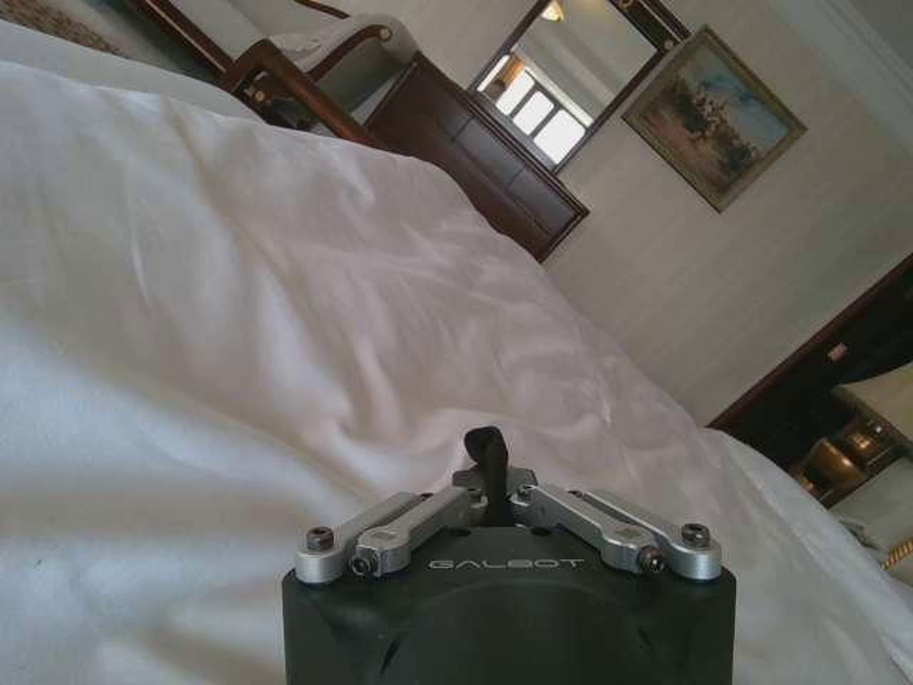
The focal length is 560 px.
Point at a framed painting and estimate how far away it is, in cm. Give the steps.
Pixel: (708, 114)
Edges: (662, 70), (763, 171)
Size in the image = sqrt((763 - 662)^2 + (171 - 70)^2) = 143 px
Physical size ≈ 80.6 cm
Distance from the camera = focal length * physical size / size in the image = 560 * 80.6 / 143 = 315.6 cm
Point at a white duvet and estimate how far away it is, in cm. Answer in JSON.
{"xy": [261, 321], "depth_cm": 24.3}
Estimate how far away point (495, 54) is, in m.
3.10
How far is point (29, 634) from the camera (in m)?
0.12
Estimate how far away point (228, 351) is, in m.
0.22
